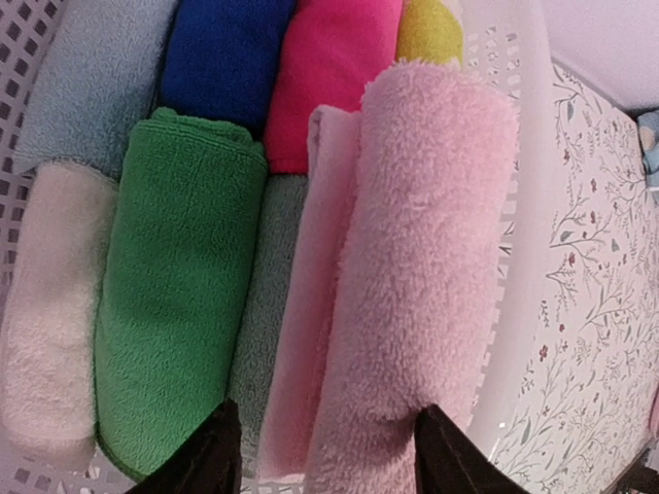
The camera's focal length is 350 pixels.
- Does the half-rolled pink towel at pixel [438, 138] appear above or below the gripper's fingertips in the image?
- Above
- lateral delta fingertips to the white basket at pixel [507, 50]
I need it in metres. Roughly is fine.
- Right by 0.10 meters
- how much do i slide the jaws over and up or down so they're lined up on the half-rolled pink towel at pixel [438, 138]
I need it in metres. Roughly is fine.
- Right by 0.03 meters, then up by 0.07 meters
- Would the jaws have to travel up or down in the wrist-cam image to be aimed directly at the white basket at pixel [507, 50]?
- Up
